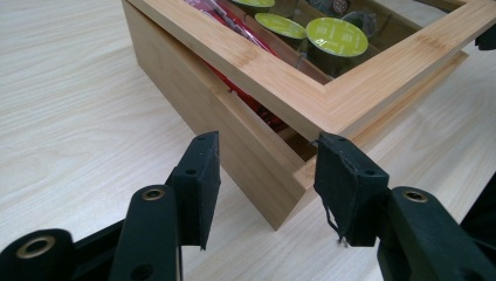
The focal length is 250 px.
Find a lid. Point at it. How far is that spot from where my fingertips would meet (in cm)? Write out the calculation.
Where the fingertips would meet: at (269, 157), depth ~ 11.4 cm
Lid: at (332, 34), depth ~ 21.1 cm
Ahead = object depth - fingertip depth = 21.1 - 11.4 = 9.7 cm
Right of the fingertips ~ 6.1 cm
Down from the fingertips ~ -9.6 cm
Distance = sqrt(ahead**2 + right**2 + down**2) = sqrt(9.7**2 + 6.1**2 + (-9.6)**2) = 14.9 cm
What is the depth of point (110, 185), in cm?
19.8
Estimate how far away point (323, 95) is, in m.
0.10
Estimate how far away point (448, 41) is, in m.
0.16
